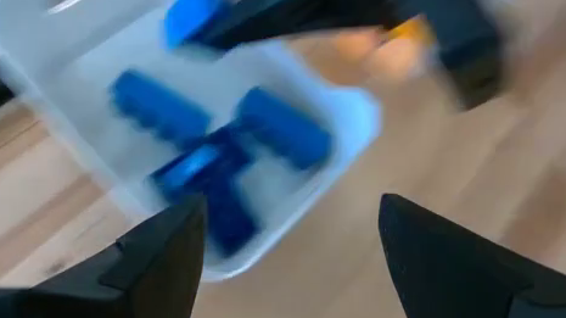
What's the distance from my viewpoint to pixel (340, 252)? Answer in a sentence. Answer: I'd say 279 millimetres.
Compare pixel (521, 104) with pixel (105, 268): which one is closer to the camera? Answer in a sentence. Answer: That's pixel (105, 268).
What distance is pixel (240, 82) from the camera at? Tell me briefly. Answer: 296 millimetres from the camera.
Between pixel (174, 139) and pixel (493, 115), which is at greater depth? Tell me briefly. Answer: pixel (493, 115)
